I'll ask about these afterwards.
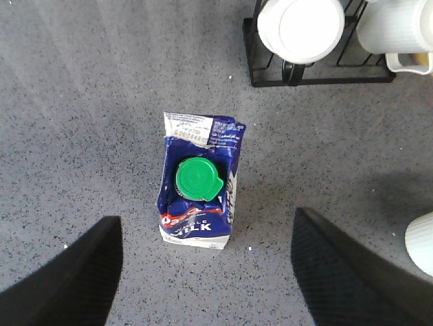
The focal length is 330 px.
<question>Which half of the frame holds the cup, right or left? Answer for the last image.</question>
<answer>right</answer>
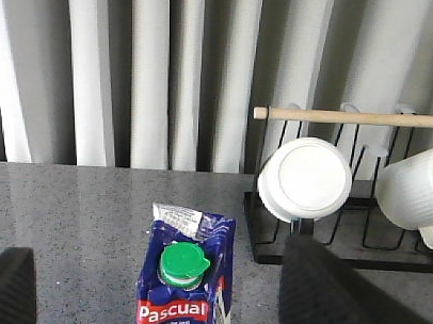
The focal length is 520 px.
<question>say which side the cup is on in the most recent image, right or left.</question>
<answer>right</answer>
